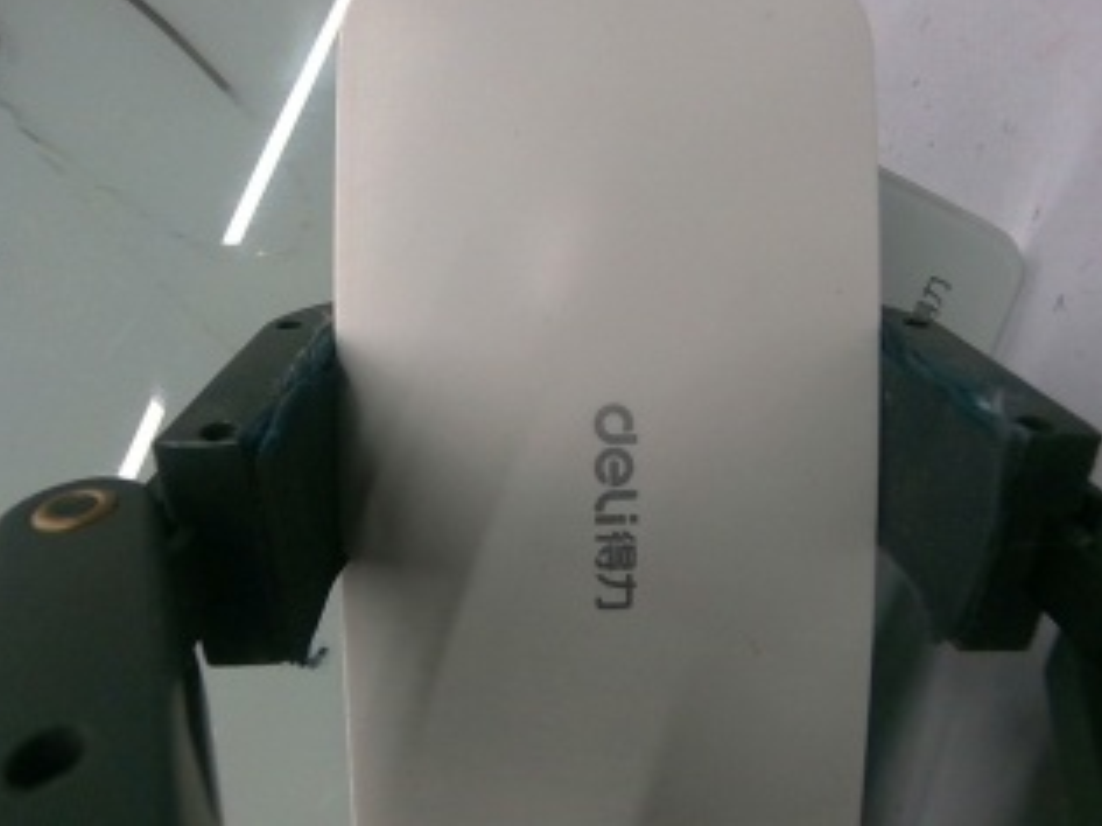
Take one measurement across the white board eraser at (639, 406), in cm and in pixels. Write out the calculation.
True size ≈ 6.3 cm
Edge pixels: (348, 406), (876, 406)
Size in the image = 876 - 348 = 528 px
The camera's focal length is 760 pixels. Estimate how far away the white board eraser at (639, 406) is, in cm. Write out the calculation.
Distance from the camera = focal length × true size / size in the image = 760 × 6.3 / 528 = 9.1 cm
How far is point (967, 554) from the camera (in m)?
0.07
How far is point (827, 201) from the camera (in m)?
0.09
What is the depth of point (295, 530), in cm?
7.8
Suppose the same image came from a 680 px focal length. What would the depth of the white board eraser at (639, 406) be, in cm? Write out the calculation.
Distance from the camera = focal length × true size / size in the image = 680 × 6.3 / 528 = 8.1 cm
